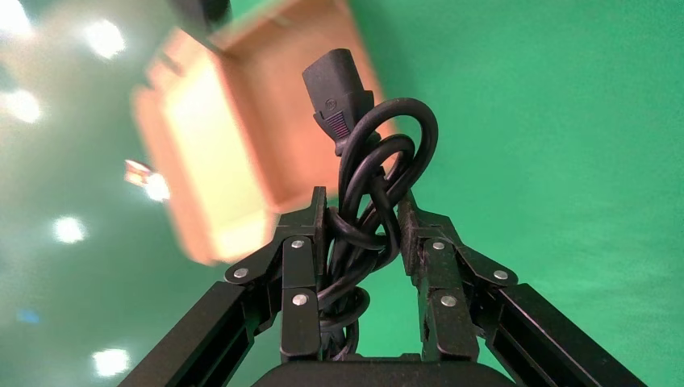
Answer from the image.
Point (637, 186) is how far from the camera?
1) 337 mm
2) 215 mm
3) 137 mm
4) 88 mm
1) 337 mm
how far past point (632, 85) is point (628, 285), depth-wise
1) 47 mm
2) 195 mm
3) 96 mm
1) 47 mm
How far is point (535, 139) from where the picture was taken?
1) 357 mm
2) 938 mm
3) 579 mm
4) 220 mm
1) 357 mm
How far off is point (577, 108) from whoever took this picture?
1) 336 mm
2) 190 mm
1) 336 mm
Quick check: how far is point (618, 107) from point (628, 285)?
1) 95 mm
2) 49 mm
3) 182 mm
3) 182 mm
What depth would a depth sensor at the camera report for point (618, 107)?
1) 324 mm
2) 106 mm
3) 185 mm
1) 324 mm
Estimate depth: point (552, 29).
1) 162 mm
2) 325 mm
2) 325 mm
